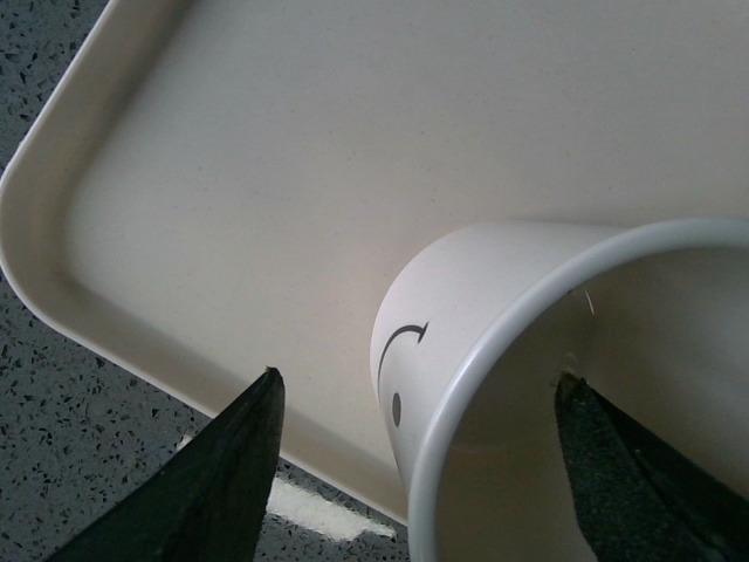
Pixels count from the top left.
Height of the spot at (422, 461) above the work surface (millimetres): 91
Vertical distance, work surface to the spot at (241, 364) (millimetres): 0
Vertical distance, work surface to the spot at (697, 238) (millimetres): 90
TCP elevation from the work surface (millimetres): 59
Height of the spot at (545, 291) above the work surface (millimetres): 90
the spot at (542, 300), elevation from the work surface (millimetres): 90
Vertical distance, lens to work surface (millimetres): 154
